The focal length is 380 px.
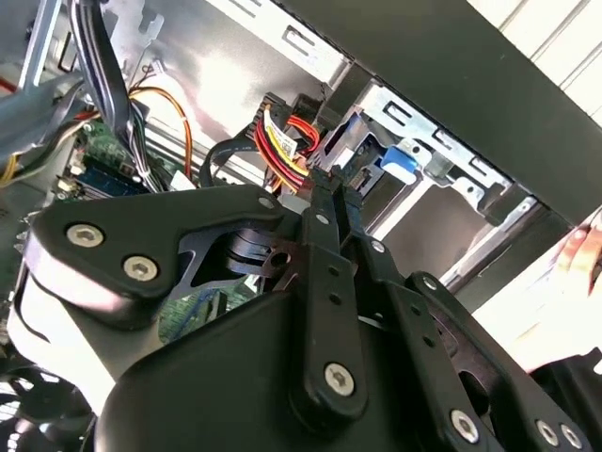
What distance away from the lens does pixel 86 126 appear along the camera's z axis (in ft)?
0.964

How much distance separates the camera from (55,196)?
32.7cm

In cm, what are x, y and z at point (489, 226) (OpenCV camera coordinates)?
(9.8, 0.1, 19.1)

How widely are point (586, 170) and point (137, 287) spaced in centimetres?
18.0

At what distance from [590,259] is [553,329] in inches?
5.80

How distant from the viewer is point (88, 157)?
30.9 centimetres

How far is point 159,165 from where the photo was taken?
0.849 feet

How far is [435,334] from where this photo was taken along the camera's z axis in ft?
0.285

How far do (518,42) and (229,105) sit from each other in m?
0.236

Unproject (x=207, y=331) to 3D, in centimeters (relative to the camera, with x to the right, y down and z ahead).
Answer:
(-1.7, 2.0, 6.9)

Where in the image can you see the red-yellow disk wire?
[277, 149]

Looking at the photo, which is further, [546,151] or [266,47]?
[266,47]

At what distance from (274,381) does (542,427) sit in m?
0.059

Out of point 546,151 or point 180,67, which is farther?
point 180,67

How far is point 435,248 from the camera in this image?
0.242 m

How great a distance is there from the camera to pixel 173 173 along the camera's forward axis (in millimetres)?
319

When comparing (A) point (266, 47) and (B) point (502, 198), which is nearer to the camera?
(B) point (502, 198)

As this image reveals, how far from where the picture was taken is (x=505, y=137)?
14.9 centimetres
